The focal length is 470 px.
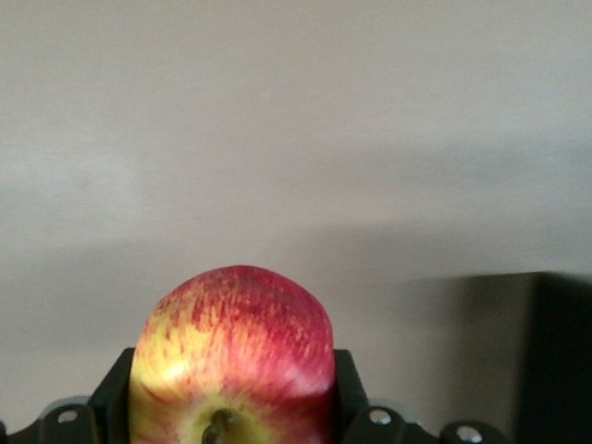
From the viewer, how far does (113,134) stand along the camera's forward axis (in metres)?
0.31

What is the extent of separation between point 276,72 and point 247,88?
0.073ft

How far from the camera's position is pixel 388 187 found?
1.073 feet

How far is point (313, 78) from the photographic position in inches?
12.46

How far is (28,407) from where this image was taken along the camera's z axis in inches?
12.89

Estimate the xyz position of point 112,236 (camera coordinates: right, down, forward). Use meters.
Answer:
(-0.128, 0.010, 0.318)

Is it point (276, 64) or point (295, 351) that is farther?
point (276, 64)

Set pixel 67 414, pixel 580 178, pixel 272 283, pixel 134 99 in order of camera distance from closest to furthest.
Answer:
pixel 67 414, pixel 272 283, pixel 134 99, pixel 580 178

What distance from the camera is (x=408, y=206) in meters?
0.33

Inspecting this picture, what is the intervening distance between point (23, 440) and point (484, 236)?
0.30 meters

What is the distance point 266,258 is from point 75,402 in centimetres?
21.3

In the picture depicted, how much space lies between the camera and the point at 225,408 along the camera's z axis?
0.416ft

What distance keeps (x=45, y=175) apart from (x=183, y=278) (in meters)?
0.12

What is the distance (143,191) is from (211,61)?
100 mm

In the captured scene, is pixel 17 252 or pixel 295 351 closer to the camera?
pixel 295 351

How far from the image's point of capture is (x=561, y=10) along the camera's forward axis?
322 mm

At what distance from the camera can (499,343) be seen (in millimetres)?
344

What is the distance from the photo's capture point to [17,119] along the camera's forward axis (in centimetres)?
30.6

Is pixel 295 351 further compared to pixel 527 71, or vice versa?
pixel 527 71

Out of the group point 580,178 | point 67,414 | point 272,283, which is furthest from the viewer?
point 580,178

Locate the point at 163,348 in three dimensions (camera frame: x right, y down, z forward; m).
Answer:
(-0.037, 0.035, 0.127)

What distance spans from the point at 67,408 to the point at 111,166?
0.747 ft

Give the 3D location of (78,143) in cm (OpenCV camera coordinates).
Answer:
(-15.0, -5.4, 31.0)
